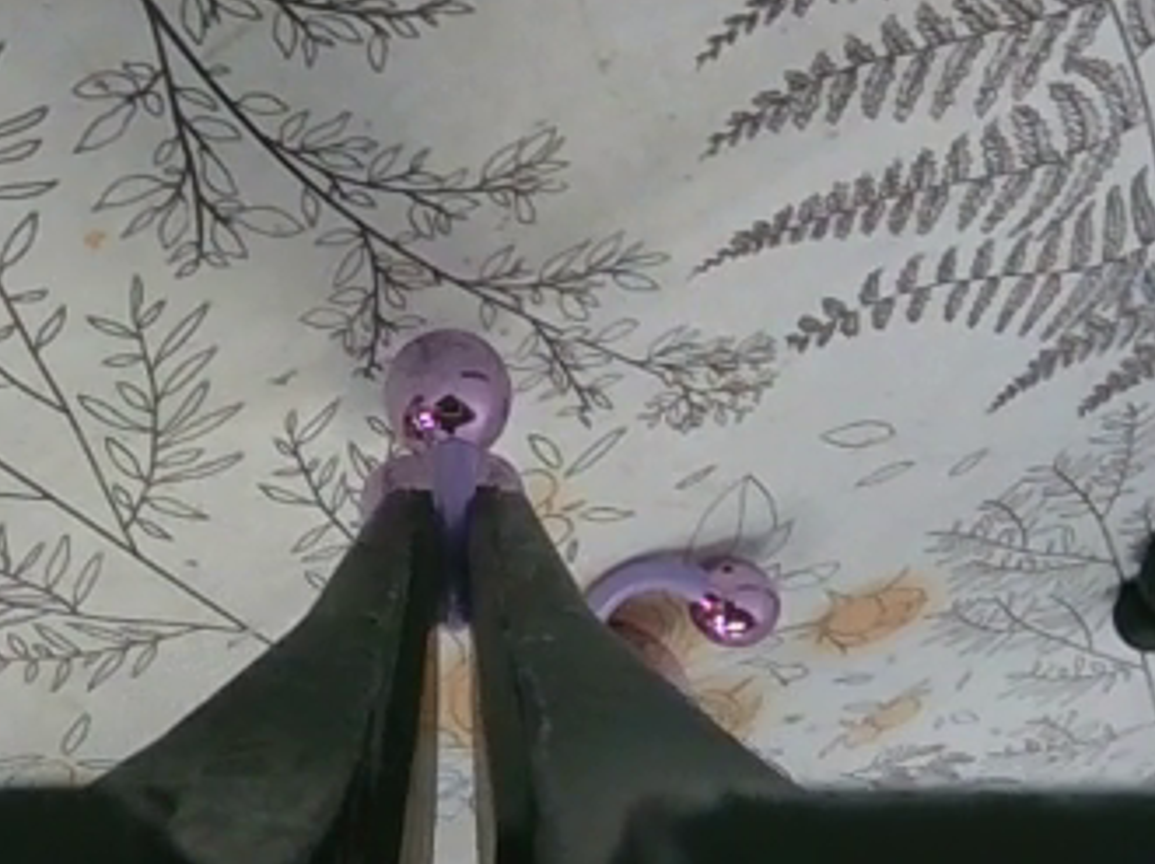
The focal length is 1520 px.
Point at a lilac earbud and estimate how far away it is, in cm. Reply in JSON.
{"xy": [722, 582], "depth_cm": 21.5}
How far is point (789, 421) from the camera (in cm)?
19.9
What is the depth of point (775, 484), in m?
0.210
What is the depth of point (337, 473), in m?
0.176
